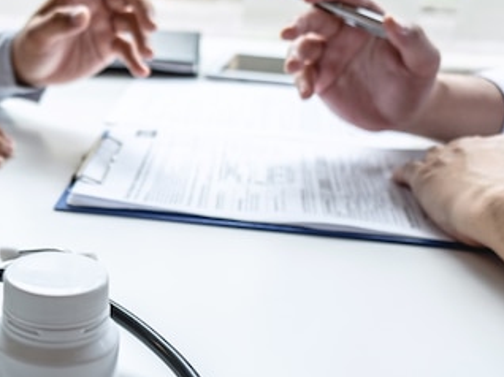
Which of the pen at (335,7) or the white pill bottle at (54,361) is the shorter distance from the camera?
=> The white pill bottle
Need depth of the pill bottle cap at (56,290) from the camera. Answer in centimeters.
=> 49.6 centimeters
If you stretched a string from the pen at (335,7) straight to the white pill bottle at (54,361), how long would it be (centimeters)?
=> 51.2 centimeters
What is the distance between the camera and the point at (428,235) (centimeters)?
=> 76.1 centimeters
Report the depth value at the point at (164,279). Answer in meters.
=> 0.691 meters
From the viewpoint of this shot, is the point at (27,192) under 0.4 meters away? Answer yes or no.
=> No
